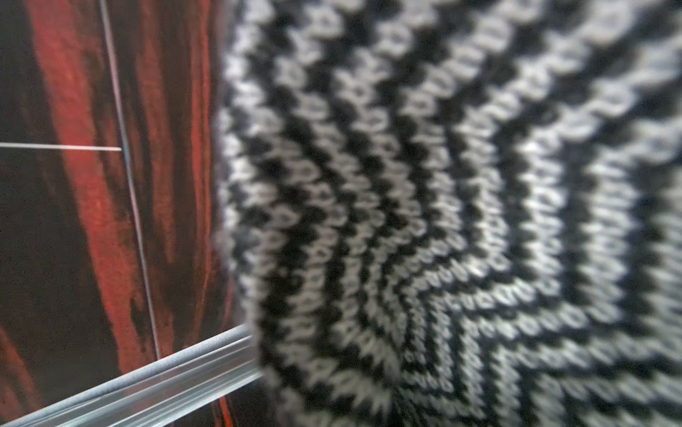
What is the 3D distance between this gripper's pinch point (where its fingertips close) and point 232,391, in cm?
24.6

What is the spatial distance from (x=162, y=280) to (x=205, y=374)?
0.368 ft

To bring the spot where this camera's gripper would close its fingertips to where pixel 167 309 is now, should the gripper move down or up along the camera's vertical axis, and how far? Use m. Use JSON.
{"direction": "down", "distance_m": 0.034}

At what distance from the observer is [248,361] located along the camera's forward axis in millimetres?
277

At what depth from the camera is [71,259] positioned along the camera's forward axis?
0.542 feet

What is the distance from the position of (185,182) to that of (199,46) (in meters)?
0.090

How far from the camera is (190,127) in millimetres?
172

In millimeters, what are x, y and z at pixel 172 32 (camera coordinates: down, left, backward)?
(-103, 105, -144)

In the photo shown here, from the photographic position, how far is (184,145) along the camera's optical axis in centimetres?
17.5

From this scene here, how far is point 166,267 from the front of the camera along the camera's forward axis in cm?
21.0

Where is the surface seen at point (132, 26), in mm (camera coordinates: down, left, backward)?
(-98, 120, -133)

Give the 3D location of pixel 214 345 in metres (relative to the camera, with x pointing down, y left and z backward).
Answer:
(0.137, 0.150, -0.268)

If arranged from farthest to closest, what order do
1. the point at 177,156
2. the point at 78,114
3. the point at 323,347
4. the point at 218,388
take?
the point at 218,388
the point at 177,156
the point at 78,114
the point at 323,347

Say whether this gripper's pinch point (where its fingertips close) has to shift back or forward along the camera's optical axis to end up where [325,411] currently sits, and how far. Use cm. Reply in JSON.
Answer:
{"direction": "back", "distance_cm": 7.0}

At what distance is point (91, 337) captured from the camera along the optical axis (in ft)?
0.649

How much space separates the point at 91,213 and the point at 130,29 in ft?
0.368

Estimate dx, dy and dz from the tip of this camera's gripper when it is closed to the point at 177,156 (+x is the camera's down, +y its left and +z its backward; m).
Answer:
(-0.091, 0.125, -0.080)

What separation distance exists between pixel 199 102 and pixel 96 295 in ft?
0.531

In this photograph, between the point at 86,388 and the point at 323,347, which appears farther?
the point at 86,388

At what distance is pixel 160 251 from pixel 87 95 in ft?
0.372

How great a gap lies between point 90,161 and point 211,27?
109 mm

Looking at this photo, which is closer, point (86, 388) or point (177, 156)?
point (177, 156)

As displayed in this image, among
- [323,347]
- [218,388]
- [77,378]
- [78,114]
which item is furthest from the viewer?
[218,388]

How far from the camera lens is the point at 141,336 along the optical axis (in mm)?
225

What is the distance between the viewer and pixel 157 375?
236mm

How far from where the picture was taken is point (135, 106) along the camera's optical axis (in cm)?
14.9

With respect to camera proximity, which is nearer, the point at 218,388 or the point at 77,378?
the point at 77,378
